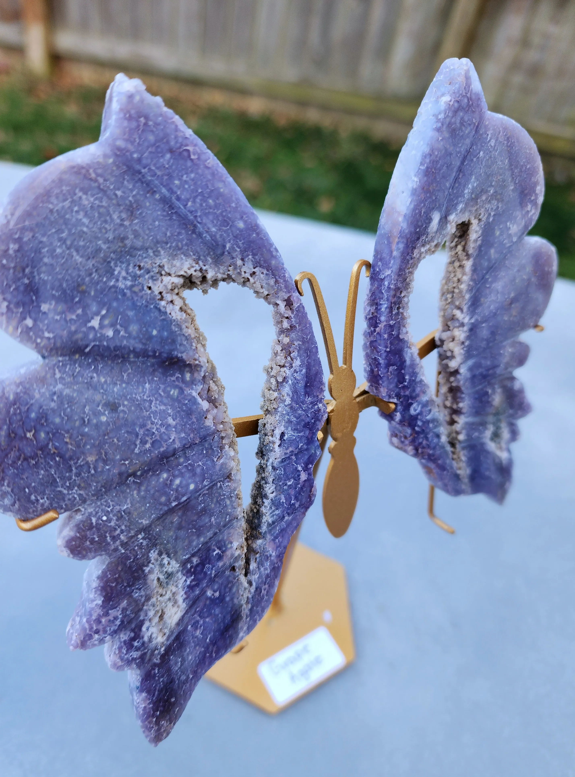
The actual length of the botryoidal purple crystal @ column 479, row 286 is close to 4.6 inches.
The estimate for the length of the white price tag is 1.1 inches.
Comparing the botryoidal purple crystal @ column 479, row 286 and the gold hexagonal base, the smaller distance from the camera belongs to the botryoidal purple crystal.
